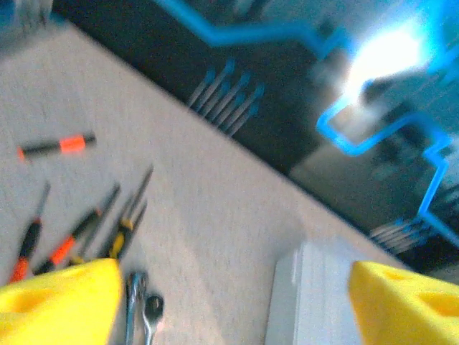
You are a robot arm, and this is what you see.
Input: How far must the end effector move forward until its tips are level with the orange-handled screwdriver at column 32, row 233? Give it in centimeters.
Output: It's 16.2 cm.
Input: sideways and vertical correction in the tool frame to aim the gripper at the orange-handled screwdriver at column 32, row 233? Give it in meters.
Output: It's 0.215 m left and 0.121 m down in the gripper's frame.
